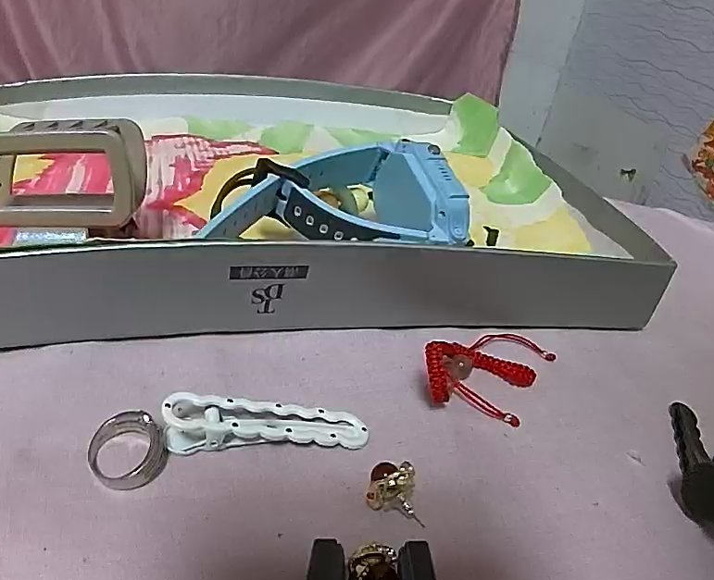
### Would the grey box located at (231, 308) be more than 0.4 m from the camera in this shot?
no

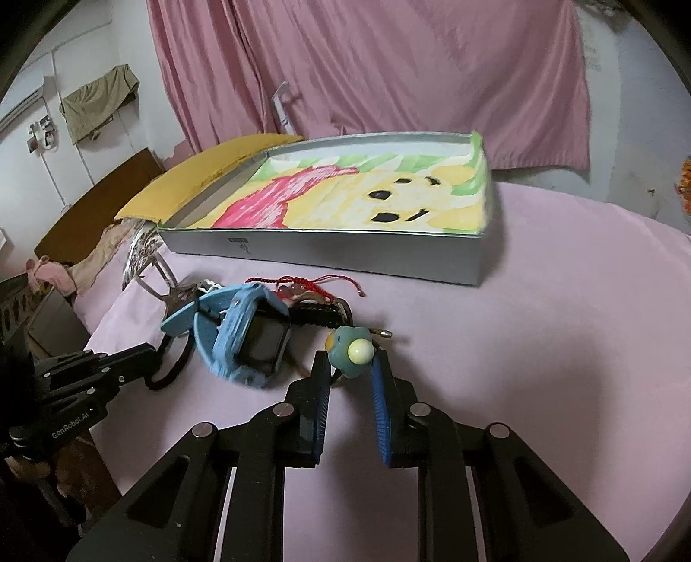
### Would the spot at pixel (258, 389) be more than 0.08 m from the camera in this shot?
yes

